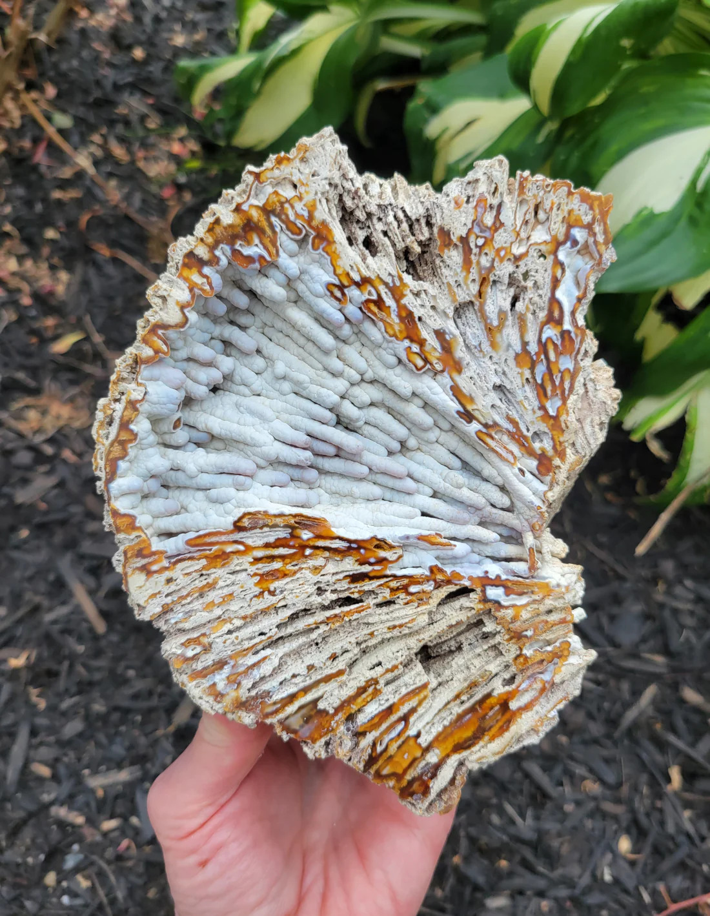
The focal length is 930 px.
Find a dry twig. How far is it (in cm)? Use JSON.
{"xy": [91, 170], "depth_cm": 48.2}
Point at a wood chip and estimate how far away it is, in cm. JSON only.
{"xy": [82, 596], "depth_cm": 43.5}
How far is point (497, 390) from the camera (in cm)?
30.9
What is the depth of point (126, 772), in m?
0.42
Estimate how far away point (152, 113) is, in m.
0.50
